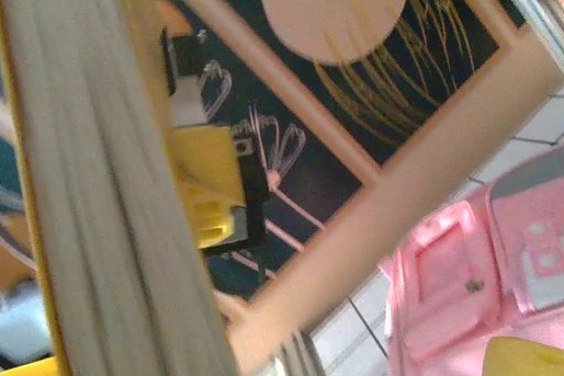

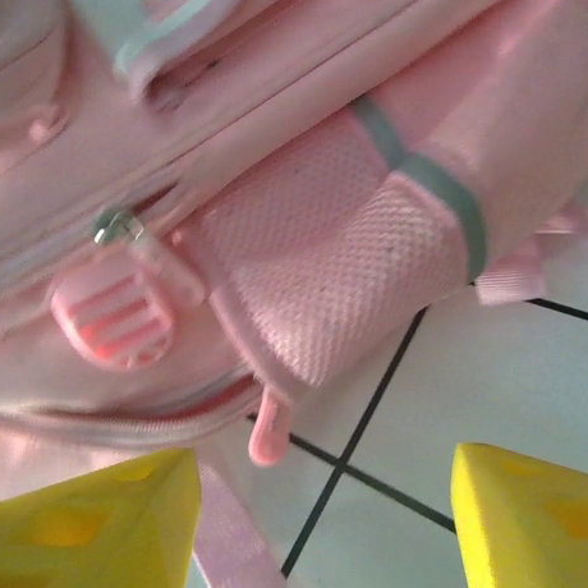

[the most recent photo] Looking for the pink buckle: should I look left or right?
Left
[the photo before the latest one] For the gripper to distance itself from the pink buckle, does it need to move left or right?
Left
